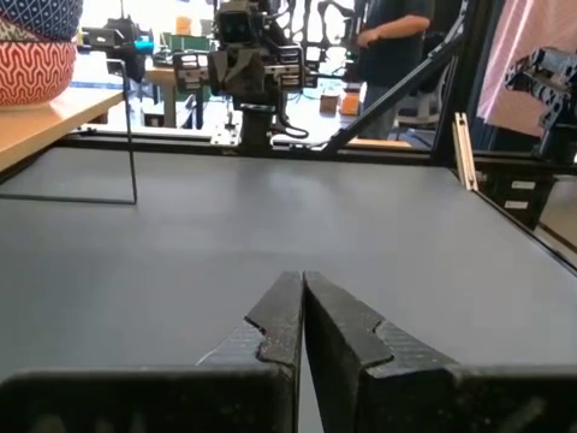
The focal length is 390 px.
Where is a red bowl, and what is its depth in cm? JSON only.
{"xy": [12, 73], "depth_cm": 31.0}
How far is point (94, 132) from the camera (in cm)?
76.1
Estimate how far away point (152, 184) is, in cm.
58.6
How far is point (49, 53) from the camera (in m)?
0.325
